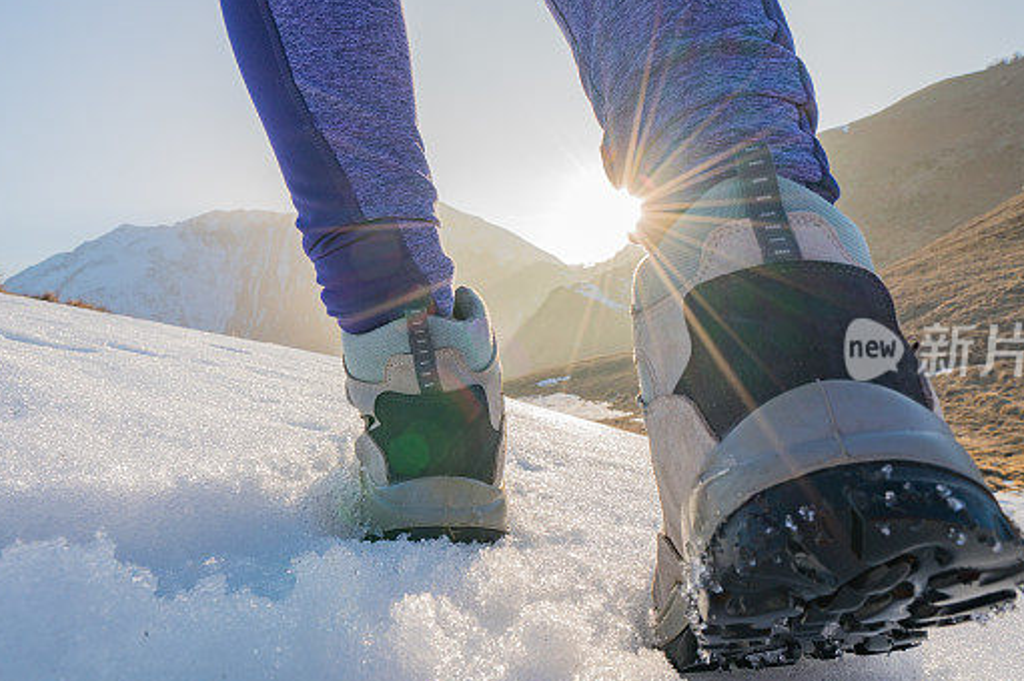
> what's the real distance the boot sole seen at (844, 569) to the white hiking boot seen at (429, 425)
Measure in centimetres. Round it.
They're about 21 centimetres apart.
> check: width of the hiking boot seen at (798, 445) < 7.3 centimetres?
No
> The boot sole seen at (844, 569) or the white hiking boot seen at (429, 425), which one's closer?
It looks like the boot sole is nearer.
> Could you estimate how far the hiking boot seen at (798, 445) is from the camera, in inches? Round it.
About 10 inches from the camera.
